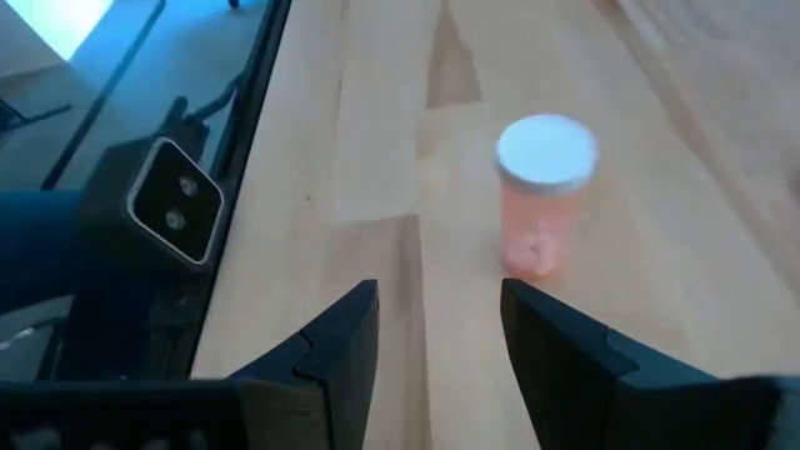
Q1. TCP to the pink medicine bottle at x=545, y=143, side/vertical/depth components?
[a] right: 1.1in, then down: 1.5in, then forward: 0.7in
[b] right: 1.1in, then up: 1.5in, then forward: 0.7in
[c] left: 1.1in, then up: 1.5in, then forward: 0.7in
[d] left: 1.1in, then down: 1.5in, then forward: 0.7in
A1. b

